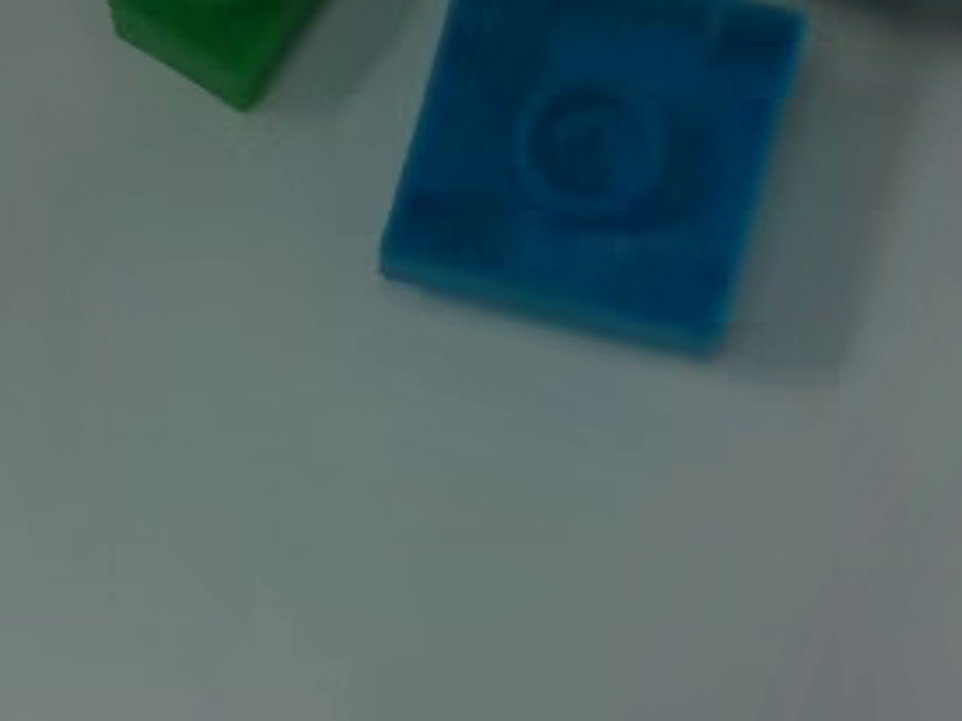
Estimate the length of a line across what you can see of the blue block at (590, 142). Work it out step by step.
Real size ≈ 3.2 cm
Endpoints: (429, 99), (756, 188)
Size in the image = √((756 - 429)² + (188 - 99)²) = 339 px
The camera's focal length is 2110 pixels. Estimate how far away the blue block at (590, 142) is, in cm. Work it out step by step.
Depth = focal length × real size / size in the image = 2110 × 3.2 / 339 = 19.9 cm
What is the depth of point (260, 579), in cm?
20.3
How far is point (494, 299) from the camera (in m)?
0.204
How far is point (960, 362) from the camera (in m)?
0.203
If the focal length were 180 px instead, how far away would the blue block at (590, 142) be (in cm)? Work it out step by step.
Depth = focal length × real size / size in the image = 180 × 3.2 / 339 = 1.7 cm
